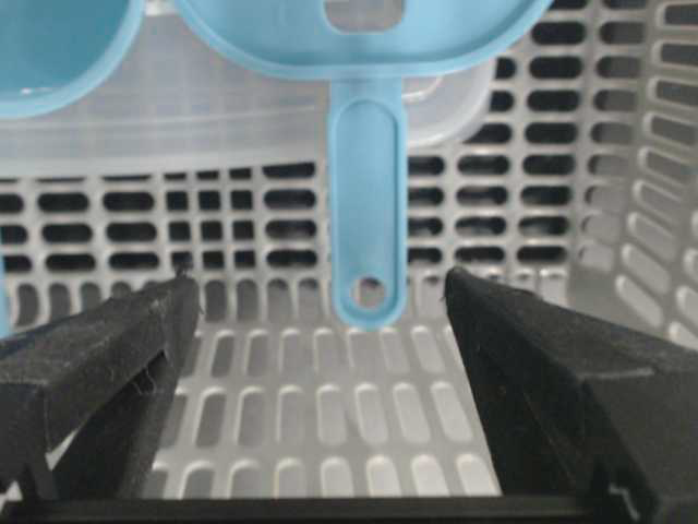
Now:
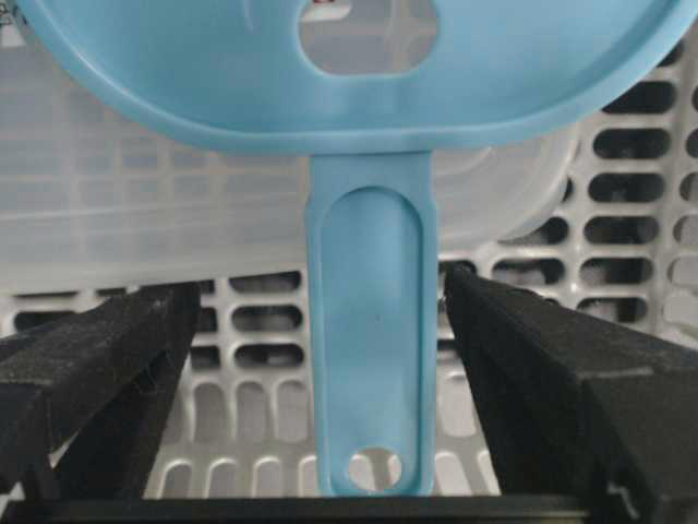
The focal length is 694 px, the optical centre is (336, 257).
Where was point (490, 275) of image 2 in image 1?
[456, 196]
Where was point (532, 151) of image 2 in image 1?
[467, 80]
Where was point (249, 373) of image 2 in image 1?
[277, 271]
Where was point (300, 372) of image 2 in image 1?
[315, 269]
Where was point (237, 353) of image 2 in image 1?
[267, 256]
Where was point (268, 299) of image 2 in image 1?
[291, 214]
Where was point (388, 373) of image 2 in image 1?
[377, 227]
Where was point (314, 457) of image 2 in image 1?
[325, 330]
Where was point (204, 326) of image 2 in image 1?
[243, 236]
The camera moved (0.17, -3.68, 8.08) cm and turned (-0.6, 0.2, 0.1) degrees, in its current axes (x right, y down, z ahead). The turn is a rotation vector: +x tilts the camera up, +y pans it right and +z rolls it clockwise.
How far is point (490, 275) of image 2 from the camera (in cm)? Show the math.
In image 1: (456, 196)
Lens distortion: small
Without the rotation = (456, 196) rotated by (0.6, -0.2, -0.1) degrees = (454, 189)
Shift in y = 189 - 275 = -86 px
Pixels from centre = 189 - 257 = -68 px
Depth = (focal length * move down - pixels from centre * move ahead) / shift = (694 * (-3.68) - (-68) * 8.08) / (-86) = (-2553.92 - (-549.44)) / (-86) = -2004.48 / (-86) = 23.3 cm
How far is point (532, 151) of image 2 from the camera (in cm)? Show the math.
In image 1: (467, 80)
Lens distortion: small
Without the rotation = (467, 80) rotated by (0.6, -0.2, -0.1) degrees = (465, 72)
Shift in y = 72 - 151 = -79 px
Pixels from centre = 72 - 257 = -185 px
Depth = (focal length * move down - pixels from centre * move ahead) / shift = (694 * (-3.68) - (-185) * 8.08) / (-79) = (-2553.92 - (-1494.8)) / (-79) = -1059.12 / (-79) = 13.4 cm
